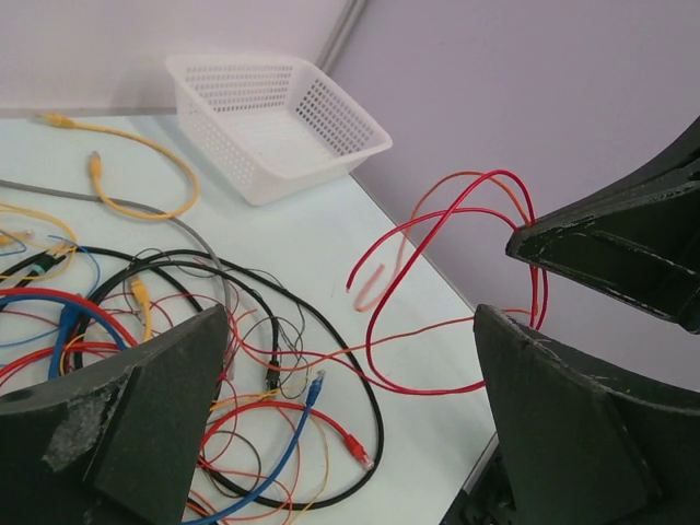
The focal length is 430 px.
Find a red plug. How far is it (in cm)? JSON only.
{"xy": [353, 445], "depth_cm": 48.2}
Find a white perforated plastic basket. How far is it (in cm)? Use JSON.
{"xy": [276, 125], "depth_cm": 82.7}
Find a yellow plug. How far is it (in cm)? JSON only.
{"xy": [55, 119], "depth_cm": 55.2}
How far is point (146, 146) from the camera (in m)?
0.62
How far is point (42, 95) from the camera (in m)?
0.57
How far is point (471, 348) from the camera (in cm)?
71.8
